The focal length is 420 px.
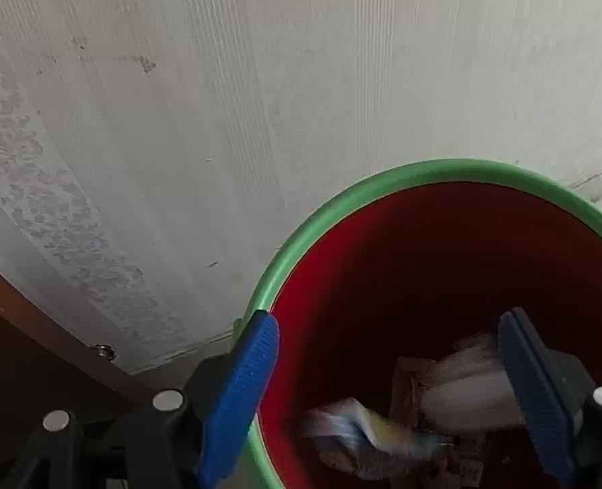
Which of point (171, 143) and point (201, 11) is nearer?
point (201, 11)

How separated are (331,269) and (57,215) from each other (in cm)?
25.9

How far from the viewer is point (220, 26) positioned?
0.857ft

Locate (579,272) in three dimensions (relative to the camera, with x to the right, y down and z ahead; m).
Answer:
(0.172, 0.021, 0.218)

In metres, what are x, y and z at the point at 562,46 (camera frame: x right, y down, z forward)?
(0.295, -0.231, 0.373)

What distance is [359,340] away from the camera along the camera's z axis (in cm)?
33.3

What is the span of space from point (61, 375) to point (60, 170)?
0.18 m

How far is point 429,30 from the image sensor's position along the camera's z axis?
0.31 meters

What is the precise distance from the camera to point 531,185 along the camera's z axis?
0.722ft

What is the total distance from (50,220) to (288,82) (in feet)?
0.82

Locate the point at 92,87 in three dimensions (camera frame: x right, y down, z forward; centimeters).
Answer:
(-15.8, -10.7, 26.1)

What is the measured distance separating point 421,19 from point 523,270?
0.22 meters

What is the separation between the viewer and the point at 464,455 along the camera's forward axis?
305 mm

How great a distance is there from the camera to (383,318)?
1.082 feet

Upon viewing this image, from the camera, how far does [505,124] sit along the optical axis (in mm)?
456

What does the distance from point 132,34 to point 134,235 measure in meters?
0.20

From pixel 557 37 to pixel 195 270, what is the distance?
491 mm

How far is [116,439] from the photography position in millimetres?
77

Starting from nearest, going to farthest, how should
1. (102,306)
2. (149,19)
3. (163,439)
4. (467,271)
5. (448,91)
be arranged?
(163,439), (149,19), (467,271), (448,91), (102,306)

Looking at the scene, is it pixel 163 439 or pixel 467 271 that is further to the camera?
pixel 467 271

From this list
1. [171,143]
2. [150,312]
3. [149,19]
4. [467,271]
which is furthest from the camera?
[150,312]

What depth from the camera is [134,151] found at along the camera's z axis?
31.9cm

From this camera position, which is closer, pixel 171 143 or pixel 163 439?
pixel 163 439
